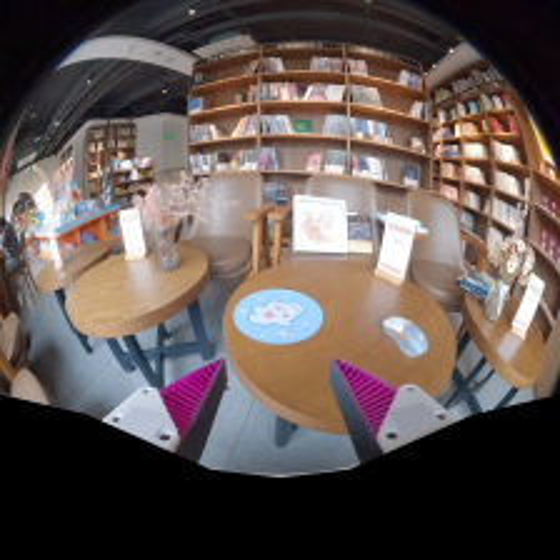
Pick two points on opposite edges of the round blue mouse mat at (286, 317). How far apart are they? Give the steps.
Actual span: about 20.1 cm
Edges: (233, 317), (321, 317)
Apparent span = 321 - 233 = 88 px
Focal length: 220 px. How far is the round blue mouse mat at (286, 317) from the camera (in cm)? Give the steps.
Depth = focal length * actual span / apparent span = 220 * 20.1 / 88 = 50.2 cm
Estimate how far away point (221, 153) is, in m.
2.026
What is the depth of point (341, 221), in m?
1.102
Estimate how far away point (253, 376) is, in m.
0.349
